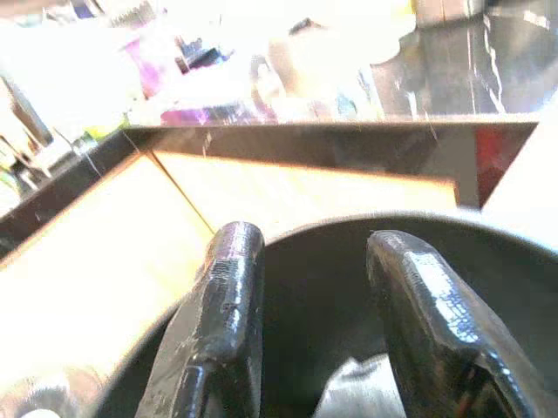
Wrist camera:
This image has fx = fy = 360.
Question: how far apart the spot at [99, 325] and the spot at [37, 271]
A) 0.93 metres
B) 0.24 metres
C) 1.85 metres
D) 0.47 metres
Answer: B) 0.24 metres

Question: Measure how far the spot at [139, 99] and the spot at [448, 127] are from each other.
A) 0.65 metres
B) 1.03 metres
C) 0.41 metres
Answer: B) 1.03 metres

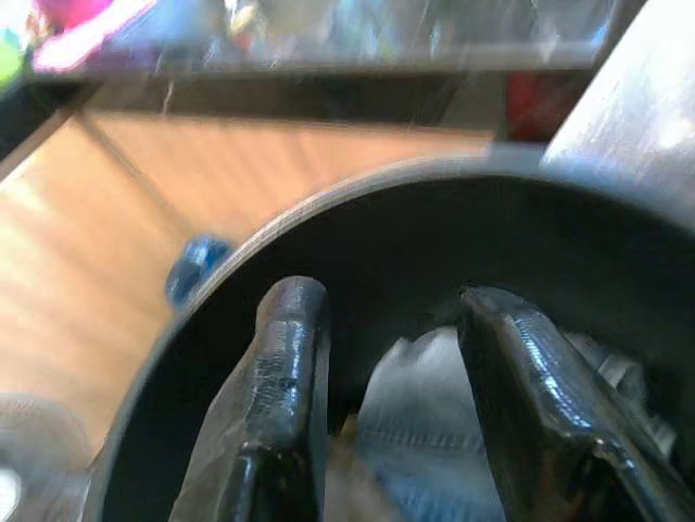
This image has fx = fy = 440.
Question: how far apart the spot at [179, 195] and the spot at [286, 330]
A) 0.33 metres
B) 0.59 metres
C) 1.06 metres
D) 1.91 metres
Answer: C) 1.06 metres

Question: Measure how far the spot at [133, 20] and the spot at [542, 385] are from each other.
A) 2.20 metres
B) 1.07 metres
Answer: B) 1.07 metres

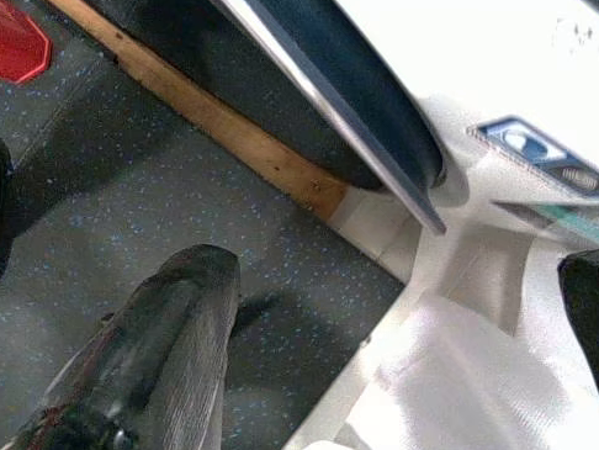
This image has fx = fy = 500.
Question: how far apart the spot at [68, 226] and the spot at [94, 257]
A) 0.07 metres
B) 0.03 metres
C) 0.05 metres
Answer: C) 0.05 metres

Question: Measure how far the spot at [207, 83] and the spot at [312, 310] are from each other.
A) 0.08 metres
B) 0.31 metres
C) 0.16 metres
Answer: B) 0.31 metres

